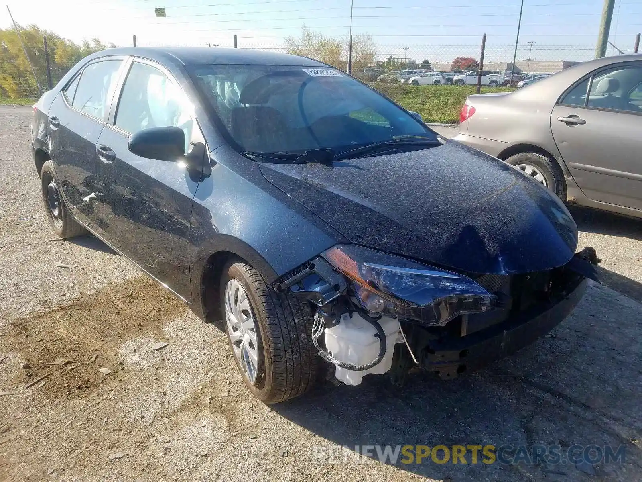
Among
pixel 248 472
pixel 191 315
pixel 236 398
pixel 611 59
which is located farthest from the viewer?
pixel 611 59

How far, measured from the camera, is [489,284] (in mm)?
2219

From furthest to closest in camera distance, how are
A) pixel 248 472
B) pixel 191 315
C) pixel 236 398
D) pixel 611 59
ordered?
pixel 611 59, pixel 191 315, pixel 236 398, pixel 248 472

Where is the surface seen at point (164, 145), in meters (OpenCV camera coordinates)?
(-0.79, -0.49, 2.65)

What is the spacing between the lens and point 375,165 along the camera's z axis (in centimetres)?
270

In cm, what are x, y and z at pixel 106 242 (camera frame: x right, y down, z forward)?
(-152, 1, 370)

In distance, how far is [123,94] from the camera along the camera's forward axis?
347 centimetres

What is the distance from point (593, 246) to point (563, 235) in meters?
2.25

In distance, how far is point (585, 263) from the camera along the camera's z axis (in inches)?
102

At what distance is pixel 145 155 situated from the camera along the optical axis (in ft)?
8.95

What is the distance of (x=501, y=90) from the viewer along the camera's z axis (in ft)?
53.6

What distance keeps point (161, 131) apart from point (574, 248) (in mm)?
2151

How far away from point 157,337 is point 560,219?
237 centimetres

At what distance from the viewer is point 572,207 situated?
18.8 ft

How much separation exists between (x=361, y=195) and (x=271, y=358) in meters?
0.82

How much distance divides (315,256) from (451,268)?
0.55 m

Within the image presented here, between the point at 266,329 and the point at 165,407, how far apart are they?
2.35 ft

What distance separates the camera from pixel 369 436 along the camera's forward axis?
2338mm

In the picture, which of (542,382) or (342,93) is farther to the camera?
(342,93)

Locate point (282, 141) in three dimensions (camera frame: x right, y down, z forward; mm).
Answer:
(-206, -537, 2816)

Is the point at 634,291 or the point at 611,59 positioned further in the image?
the point at 611,59

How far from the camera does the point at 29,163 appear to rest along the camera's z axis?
8102 mm
